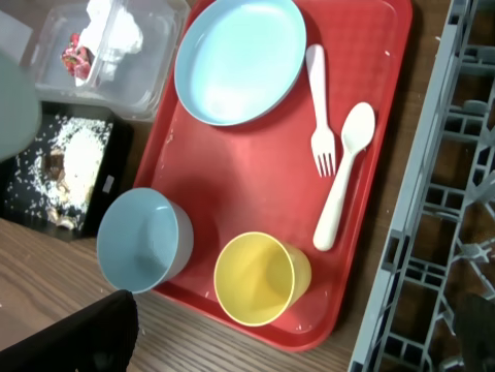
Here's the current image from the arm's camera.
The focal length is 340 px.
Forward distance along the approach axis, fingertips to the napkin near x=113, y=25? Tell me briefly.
About 37 centimetres.
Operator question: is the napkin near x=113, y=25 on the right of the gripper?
No.
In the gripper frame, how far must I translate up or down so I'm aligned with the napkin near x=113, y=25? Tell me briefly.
8 centimetres up.
